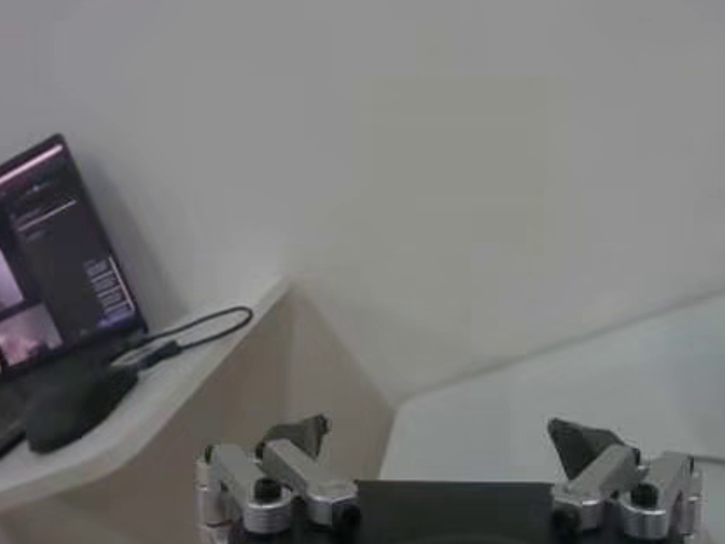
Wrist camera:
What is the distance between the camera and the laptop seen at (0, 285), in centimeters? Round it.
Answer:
77 centimeters
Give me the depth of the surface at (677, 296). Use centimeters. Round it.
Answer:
61 centimeters
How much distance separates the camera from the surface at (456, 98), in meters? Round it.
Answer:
0.61 meters
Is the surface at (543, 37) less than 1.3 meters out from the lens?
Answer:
Yes
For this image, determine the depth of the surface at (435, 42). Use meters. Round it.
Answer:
0.60 meters
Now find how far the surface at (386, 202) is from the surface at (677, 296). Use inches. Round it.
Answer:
14 inches
